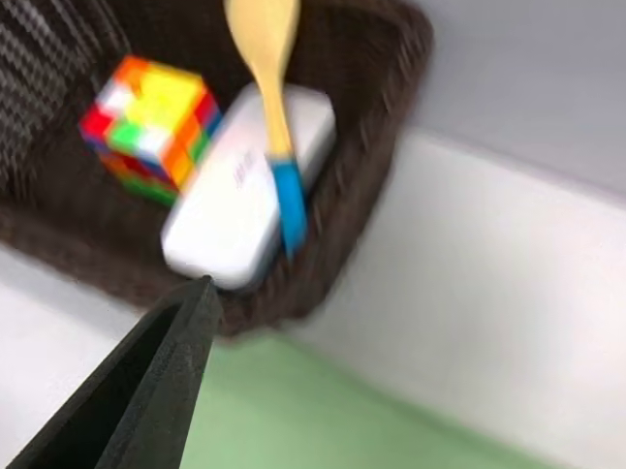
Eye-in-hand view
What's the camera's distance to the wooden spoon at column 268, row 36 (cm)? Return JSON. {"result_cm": 32.6}
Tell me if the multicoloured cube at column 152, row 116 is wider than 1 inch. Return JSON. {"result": true}
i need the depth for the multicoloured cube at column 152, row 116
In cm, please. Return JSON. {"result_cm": 35.4}
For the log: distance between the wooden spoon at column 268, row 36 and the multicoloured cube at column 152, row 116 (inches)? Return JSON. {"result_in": 3.3}
